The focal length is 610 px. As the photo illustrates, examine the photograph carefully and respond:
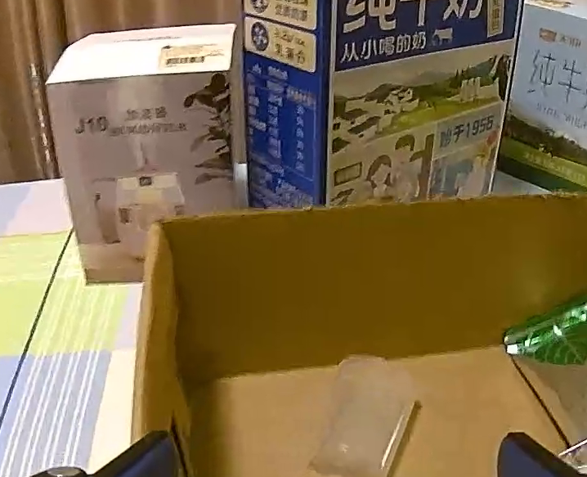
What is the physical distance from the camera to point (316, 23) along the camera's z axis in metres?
0.359

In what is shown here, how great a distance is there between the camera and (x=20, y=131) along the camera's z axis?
1.476m

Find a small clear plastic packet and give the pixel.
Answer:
(365, 430)

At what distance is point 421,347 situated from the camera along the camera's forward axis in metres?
0.415

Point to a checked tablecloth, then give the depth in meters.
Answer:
[11, 330], 0.448 meters

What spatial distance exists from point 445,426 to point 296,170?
20.1cm

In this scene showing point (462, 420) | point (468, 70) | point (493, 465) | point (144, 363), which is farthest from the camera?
point (468, 70)

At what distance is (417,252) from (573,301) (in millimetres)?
140

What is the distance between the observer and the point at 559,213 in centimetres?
36.7

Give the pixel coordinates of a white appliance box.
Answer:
(143, 135)

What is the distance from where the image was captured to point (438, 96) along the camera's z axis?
45.1 cm

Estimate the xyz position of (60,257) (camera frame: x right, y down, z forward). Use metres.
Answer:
(-0.213, 0.014, 0.532)

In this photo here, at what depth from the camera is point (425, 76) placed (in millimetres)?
431

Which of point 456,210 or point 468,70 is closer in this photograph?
point 456,210

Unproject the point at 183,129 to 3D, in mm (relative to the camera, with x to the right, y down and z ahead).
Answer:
(-79, -78, 427)

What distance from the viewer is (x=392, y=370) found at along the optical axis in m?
0.370

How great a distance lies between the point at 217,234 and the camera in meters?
0.340

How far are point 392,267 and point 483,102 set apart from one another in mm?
207

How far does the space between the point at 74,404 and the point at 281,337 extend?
150 millimetres

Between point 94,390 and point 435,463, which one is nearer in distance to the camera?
point 435,463

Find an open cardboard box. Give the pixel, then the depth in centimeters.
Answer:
(324,257), 35.9 centimeters

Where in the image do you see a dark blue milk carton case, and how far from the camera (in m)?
[404, 62], 0.412 m
